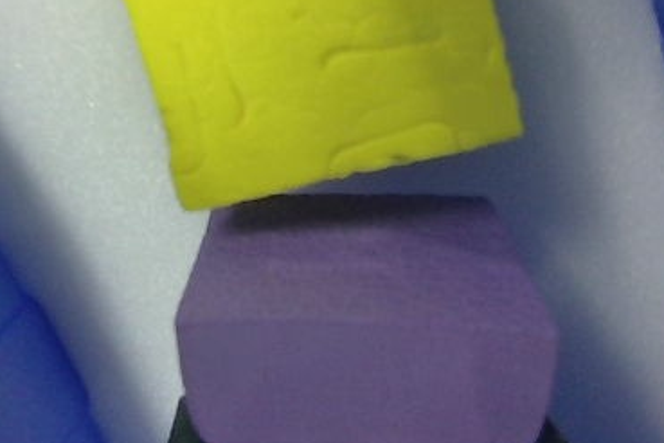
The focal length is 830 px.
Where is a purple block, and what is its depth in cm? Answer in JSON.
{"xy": [367, 337], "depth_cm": 12.5}
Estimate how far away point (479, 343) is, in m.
0.124
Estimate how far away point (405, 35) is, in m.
0.138
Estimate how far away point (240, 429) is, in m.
0.130
